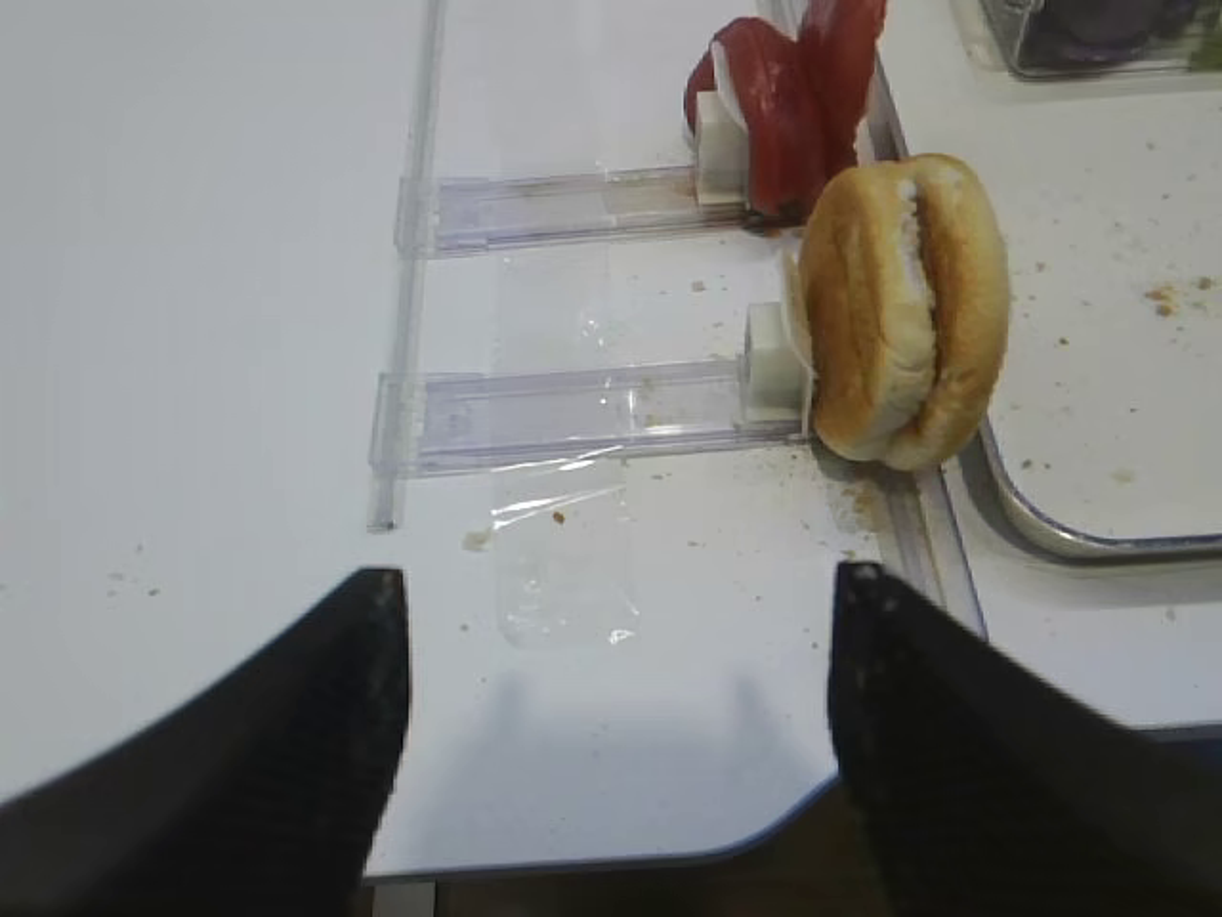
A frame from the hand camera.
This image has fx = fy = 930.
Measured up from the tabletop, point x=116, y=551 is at 0 mm.
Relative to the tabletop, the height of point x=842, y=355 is 51 mm.
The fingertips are 160 mm off the tabletop.
